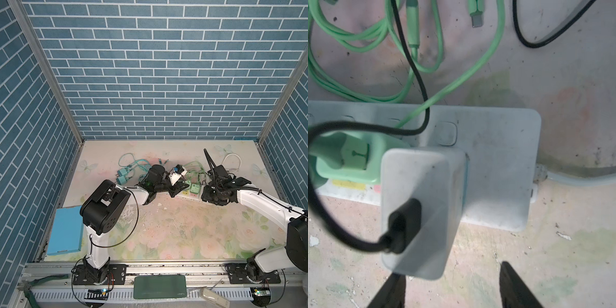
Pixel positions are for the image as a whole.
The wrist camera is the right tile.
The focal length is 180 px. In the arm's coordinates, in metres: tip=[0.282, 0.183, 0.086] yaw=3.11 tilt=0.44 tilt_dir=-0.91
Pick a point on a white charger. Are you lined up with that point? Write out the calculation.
White charger: pixel (425, 208)
Going straight down, the gripper lands at: (472, 217)
Gap right in the image ≈ -0.003 m
Gap up in the image ≈ 0.038 m
Image right, in the arm's axes = (cos(yaw), sin(yaw)) = (cos(3.11), sin(3.11)) = (-1.000, 0.032)
Image up, in the arm's axes = (-sin(yaw), cos(yaw)) = (-0.032, -1.000)
Move = gap right × image right + gap up × image up = -0.003 × (-1.000, 0.032) + 0.038 × (-0.032, -1.000) = (0.002, -0.038) m
New position = tip + move = (0.282, 0.183) + (0.002, -0.038) = (0.284, 0.145) m
Distance to move = √(0.002² + (-0.038)²) = 0.038 m
Lined up (within 0.02 m)? 0.038 ≥ 0.02, so no
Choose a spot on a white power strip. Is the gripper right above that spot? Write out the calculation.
White power strip: pixel (495, 155)
Going straight down, the gripper lands at: (472, 217)
Gap right in the image ≈ 0.020 m
Gap up in the image ≈ 0.055 m
Image right, in the arm's axes = (cos(yaw), sin(yaw)) = (cos(3.11), sin(3.11)) = (-1.000, 0.032)
Image up, in the arm's axes = (-sin(yaw), cos(yaw)) = (-0.032, -1.000)
Move = gap right × image right + gap up × image up = 0.020 × (-1.000, 0.032) + 0.055 × (-0.032, -1.000) = (-0.022, -0.054) m
New position = tip + move = (0.282, 0.183) + (-0.022, -0.054) = (0.260, 0.129) m
Distance to move = √((-0.022)² + (-0.054)²) = 0.058 m
Lined up (within 0.02 m)? 0.058 ≥ 0.02, so no
